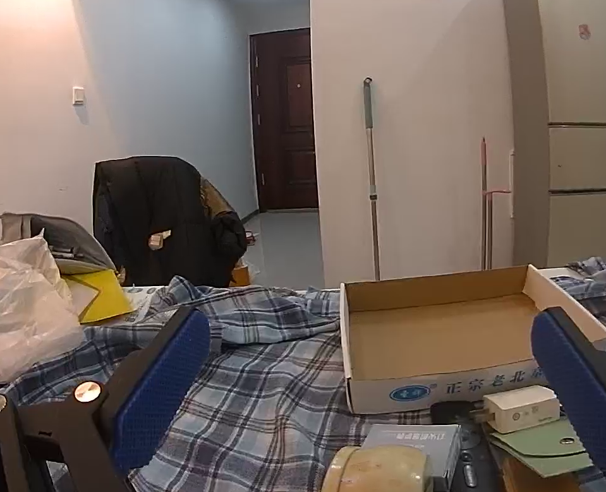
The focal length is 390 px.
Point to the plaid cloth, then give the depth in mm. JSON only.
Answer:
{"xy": [258, 409], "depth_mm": 318}

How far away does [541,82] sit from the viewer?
3.647 ft

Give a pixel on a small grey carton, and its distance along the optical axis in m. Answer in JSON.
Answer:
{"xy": [414, 439], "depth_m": 0.227}

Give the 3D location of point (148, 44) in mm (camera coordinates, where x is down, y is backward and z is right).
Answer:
(-1348, -2317, -1147)

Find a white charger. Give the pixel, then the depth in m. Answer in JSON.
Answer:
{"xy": [521, 410], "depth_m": 0.224}

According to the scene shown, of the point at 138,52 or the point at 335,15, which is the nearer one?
the point at 335,15

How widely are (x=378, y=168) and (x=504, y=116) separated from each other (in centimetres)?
65.2

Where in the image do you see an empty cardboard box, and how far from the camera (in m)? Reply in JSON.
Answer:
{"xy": [435, 333], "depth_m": 0.394}

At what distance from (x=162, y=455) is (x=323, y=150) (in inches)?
65.57

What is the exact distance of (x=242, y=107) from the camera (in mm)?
4185

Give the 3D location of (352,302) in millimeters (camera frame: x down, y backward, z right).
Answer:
(67, -454, 58)

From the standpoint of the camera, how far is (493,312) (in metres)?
0.41

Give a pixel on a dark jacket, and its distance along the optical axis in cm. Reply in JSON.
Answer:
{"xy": [163, 226], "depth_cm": 149.8}

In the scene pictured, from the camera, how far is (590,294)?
362 millimetres

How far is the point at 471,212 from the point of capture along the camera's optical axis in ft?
5.59

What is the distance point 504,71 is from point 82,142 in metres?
2.20

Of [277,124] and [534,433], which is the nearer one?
[534,433]

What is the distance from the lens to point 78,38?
1641 mm

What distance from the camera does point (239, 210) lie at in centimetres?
412.5

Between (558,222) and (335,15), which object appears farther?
(335,15)

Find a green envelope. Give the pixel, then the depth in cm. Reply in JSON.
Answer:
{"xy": [546, 447], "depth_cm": 18.3}

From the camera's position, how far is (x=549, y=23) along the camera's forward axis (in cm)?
99.2

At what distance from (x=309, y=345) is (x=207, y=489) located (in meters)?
0.21
